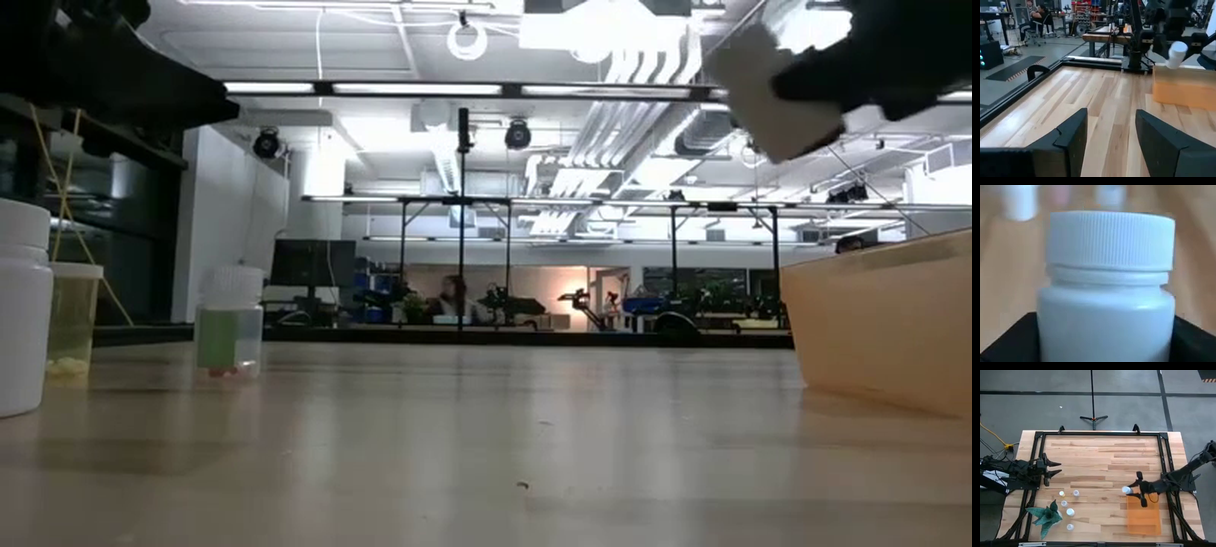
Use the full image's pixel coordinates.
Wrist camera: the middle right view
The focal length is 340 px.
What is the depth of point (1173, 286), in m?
0.35
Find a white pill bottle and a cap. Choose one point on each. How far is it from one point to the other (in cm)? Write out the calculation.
White pill bottle: at (1106, 330), depth: about 8.3 cm
Cap: at (1110, 241), depth: about 8.3 cm
Difference across the image: about 2.2 cm
Depth difference = 8.3 - 8.3 = 0.0 cm
Distance = sqrt(difference across the image^2 + depth difference^2) = sqrt(2.2^2 + 0.0^2) = 2.2 cm
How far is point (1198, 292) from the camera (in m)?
0.34
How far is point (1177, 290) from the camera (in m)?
0.35
